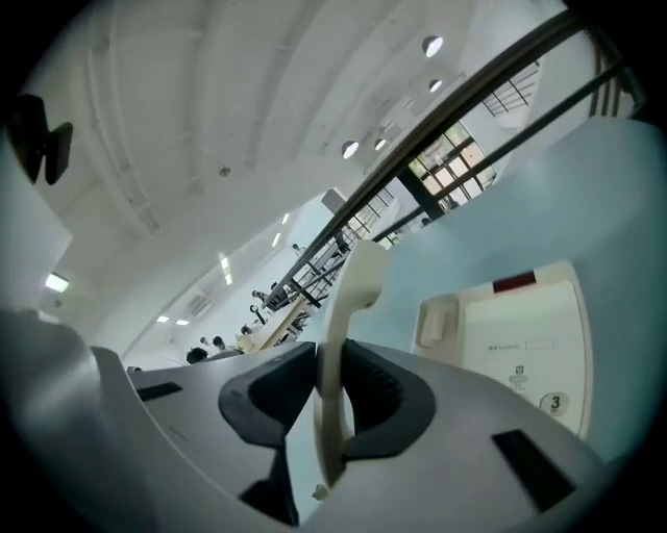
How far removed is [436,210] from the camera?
540 mm

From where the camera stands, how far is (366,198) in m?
0.64

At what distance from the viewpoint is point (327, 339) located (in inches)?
3.81

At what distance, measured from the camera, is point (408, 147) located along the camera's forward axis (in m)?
0.43

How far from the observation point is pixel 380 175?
53.7 cm

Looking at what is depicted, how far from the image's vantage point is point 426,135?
37.3 cm

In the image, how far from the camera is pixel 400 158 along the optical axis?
0.47 m

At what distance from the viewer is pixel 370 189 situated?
598 mm

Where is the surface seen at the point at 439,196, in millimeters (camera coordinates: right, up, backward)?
(404, 259, -510)

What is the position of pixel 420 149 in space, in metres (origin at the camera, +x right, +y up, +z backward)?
(0.288, 0.382, -0.417)

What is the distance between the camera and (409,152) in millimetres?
439
